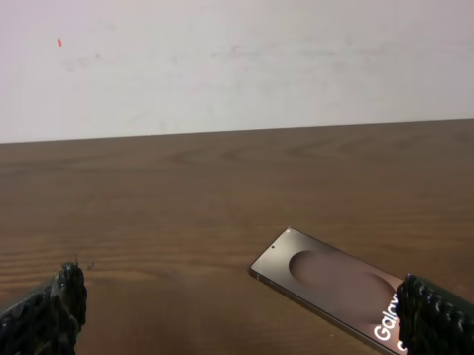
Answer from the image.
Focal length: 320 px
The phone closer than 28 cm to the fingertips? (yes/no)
Yes.
